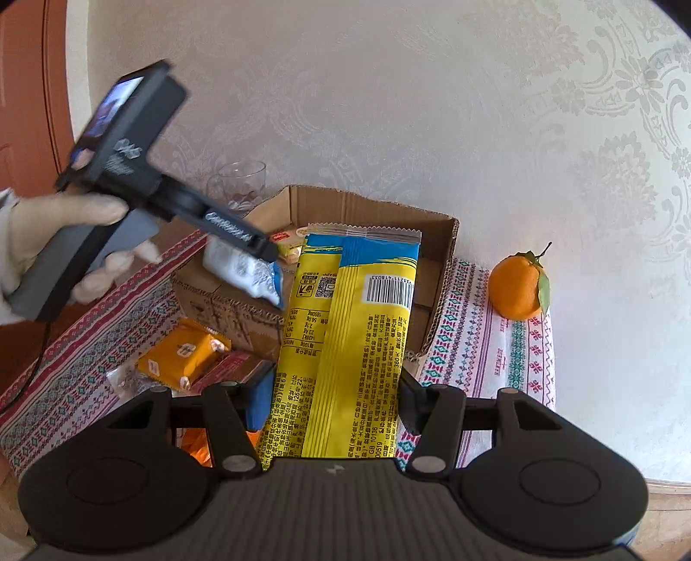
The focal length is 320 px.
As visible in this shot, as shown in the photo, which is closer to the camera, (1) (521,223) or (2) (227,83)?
(1) (521,223)

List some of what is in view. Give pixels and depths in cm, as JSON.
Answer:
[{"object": "orange packet", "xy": [184, 352], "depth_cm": 27.3}, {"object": "long yellow-and-blue packet", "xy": [345, 345], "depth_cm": 12.9}]

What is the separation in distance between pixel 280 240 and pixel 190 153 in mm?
350

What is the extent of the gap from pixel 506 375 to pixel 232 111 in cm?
57.6

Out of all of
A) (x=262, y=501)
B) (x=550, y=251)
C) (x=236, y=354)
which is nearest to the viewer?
(x=262, y=501)

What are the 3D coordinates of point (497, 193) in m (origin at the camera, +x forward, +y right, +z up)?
(0.387, 0.223, 0.141)

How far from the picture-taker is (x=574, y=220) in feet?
1.150

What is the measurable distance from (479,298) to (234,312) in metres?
0.314

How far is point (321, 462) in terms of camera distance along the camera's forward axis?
0.192 feet

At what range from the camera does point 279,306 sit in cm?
34.6

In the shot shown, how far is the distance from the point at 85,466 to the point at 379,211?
0.438 m

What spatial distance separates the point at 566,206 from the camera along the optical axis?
13.67 inches

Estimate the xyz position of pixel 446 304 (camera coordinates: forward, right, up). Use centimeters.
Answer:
(39.5, 14.2, -1.0)

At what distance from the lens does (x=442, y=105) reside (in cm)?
35.0

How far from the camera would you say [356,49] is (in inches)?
13.54

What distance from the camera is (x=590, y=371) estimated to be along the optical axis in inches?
18.00

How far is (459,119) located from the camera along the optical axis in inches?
13.88
